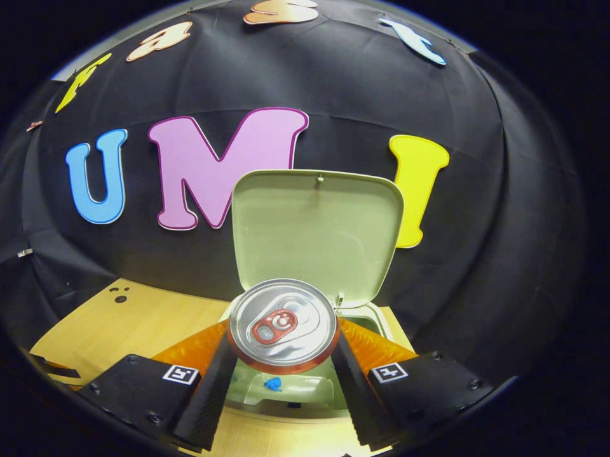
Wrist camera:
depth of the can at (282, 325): 85 mm.
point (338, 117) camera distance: 334 mm.
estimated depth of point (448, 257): 494 mm.
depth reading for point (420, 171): 380 mm.
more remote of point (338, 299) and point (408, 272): Point (408, 272).
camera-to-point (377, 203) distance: 202 mm.
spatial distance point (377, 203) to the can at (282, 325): 166 mm.
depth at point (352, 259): 232 mm.
